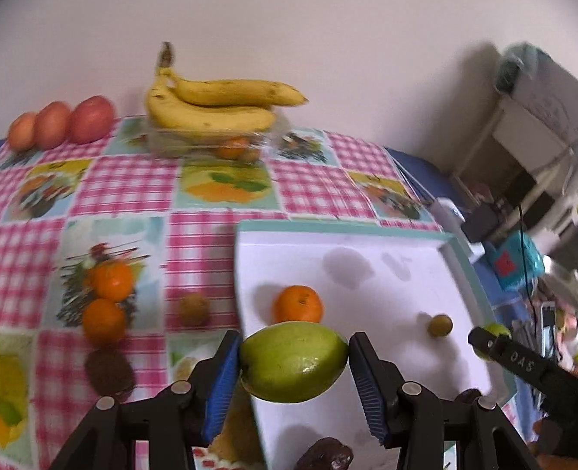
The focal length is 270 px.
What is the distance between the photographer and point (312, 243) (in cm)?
27.2

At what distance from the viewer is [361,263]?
277 mm

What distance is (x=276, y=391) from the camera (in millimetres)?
89

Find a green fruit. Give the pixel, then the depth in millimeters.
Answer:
(294, 367), 90 millimeters

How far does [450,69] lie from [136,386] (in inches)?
27.68

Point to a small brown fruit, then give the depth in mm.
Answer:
(440, 326), 228 mm

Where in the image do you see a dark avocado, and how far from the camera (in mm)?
(317,469), 119 mm

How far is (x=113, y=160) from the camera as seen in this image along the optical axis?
0.29 m

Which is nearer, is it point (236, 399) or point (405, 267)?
point (236, 399)

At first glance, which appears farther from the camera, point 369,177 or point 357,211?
point 369,177

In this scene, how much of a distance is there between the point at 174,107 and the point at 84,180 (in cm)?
14.3

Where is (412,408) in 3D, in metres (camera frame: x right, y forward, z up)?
(0.037, 0.060, -0.050)

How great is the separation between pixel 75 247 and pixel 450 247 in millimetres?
455

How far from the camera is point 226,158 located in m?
0.33

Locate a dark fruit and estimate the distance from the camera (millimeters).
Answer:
[109,371], 126 millimeters

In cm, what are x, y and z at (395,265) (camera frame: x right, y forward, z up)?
(12.3, 28.9, -3.3)

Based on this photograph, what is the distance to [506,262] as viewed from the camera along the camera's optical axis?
34.5cm

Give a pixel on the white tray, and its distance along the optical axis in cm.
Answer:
[392, 239], 30.0 cm

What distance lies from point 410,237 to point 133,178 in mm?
345

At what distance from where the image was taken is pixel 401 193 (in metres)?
0.42

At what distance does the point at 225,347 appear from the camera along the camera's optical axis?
0.09m

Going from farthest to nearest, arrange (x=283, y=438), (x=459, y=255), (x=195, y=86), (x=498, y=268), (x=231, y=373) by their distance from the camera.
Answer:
(x=498, y=268) > (x=459, y=255) > (x=195, y=86) > (x=283, y=438) > (x=231, y=373)
